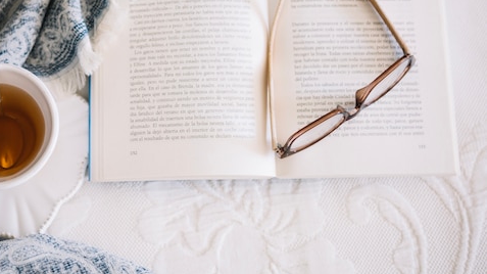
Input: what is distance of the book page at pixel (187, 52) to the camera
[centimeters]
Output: Around 74.3 cm.
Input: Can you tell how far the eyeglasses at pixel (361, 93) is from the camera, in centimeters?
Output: It's about 73.0 cm away.
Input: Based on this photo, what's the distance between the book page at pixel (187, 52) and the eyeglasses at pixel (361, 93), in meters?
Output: I'd say 0.143 m.
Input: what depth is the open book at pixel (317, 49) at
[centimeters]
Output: The depth is 75.1 cm.
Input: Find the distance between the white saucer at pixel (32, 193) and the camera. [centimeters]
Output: Close to 73.7 cm.
